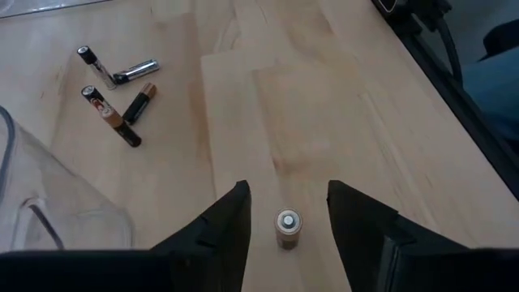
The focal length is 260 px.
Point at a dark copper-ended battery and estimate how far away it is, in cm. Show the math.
Pixel: (289, 219)
Opposite edges: (276, 229), (300, 229)
Size in pixels = 300 - 276 = 24 px
Physical size ~ 1.2 cm
Distance from the camera = focal length * physical size / size in pixels = 260 * 1.2 / 24 = 13.0 cm
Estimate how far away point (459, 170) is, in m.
0.185
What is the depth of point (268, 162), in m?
0.201
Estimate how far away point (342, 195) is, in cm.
8.9
